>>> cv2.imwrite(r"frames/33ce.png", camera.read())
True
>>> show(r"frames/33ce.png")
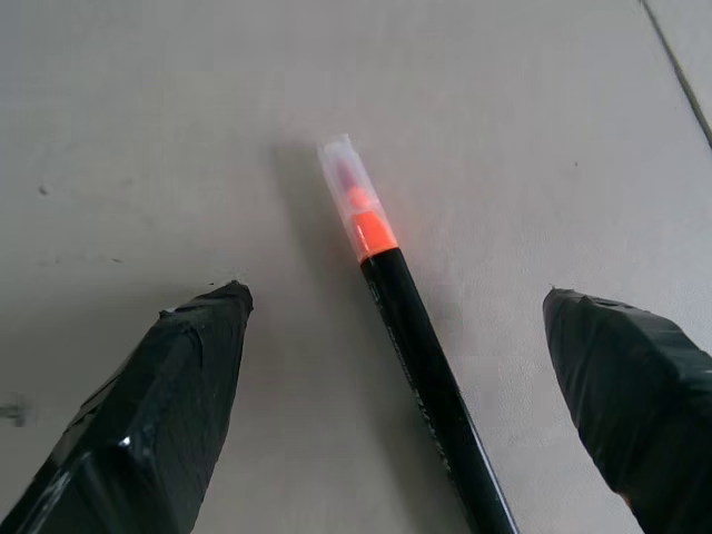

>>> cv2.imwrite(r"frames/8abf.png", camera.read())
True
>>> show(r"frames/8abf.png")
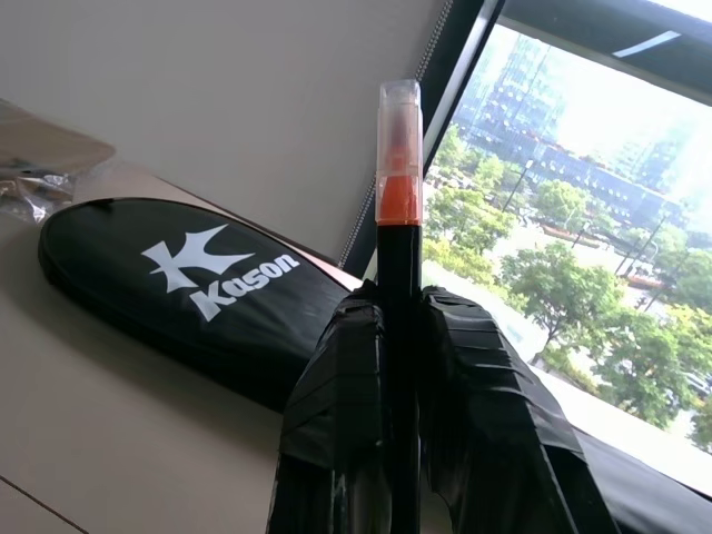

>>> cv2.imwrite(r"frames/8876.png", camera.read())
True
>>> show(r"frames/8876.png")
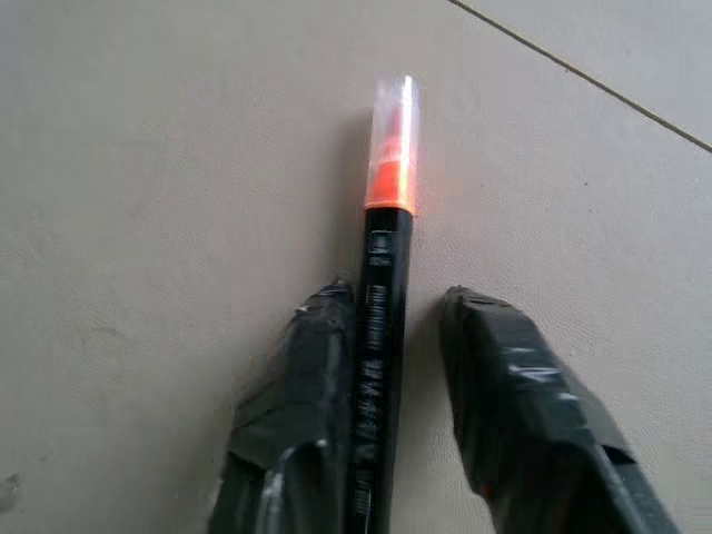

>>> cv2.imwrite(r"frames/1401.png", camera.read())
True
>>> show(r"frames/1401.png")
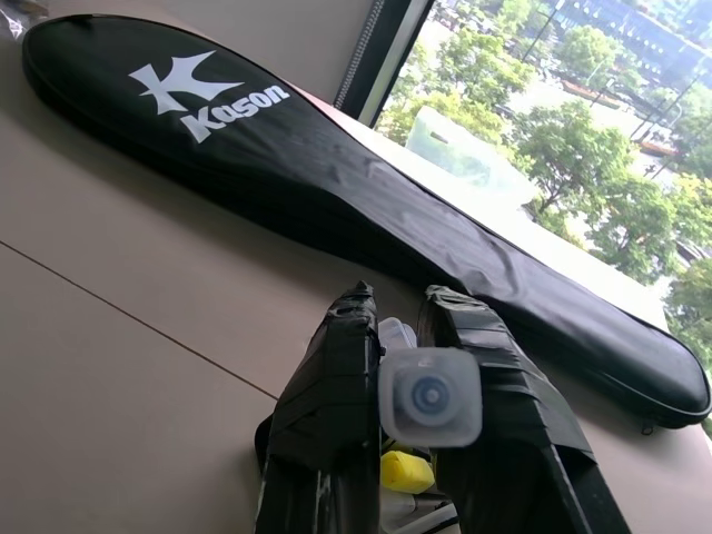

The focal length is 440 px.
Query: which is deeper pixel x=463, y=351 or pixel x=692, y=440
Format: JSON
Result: {"estimate": "pixel x=692, y=440"}
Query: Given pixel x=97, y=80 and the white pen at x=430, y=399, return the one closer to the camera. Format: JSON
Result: {"estimate": "white pen at x=430, y=399"}
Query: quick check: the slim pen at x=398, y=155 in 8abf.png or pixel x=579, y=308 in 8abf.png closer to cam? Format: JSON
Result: {"estimate": "slim pen at x=398, y=155 in 8abf.png"}
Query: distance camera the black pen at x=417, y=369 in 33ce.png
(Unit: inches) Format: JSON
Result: {"estimate_in": 3.9}
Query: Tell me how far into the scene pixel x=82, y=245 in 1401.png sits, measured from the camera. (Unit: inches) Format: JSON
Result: {"estimate_in": 10.2}
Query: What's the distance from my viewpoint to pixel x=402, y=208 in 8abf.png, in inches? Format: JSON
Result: {"estimate_in": 3.6}
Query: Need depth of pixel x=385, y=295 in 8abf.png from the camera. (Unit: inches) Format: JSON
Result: {"estimate_in": 3.6}
